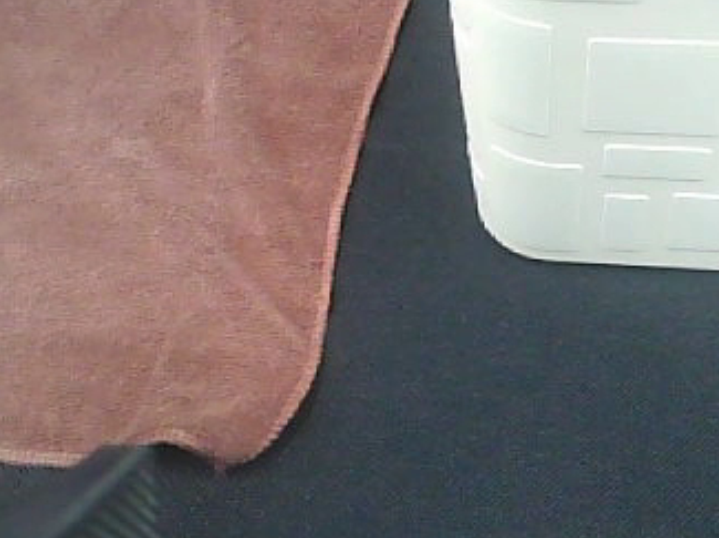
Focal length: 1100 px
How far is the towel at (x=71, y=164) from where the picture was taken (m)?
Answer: 0.489 m.
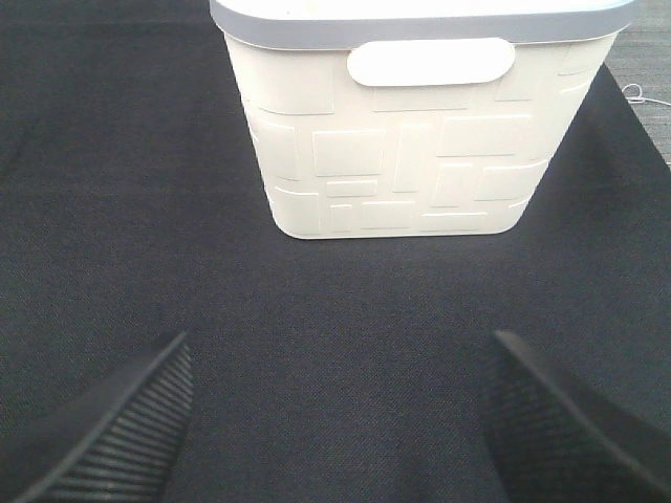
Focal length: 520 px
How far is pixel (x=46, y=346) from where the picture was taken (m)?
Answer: 0.377 m.
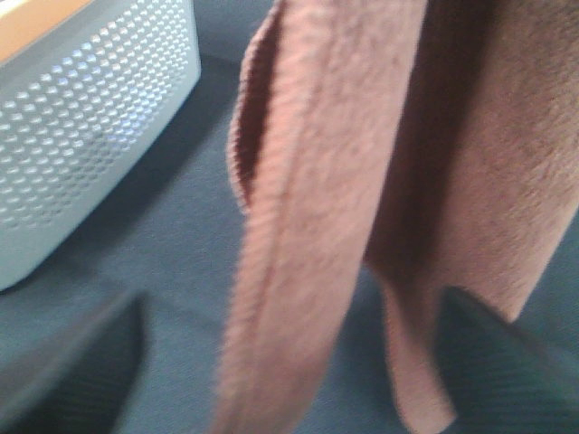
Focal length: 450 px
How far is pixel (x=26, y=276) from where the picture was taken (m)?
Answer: 0.347 m.
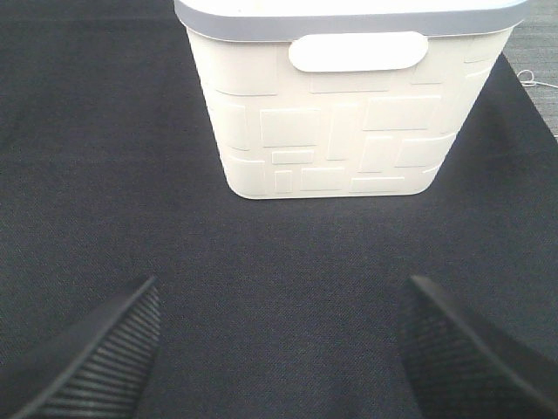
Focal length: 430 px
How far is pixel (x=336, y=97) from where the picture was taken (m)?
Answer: 0.328 m.
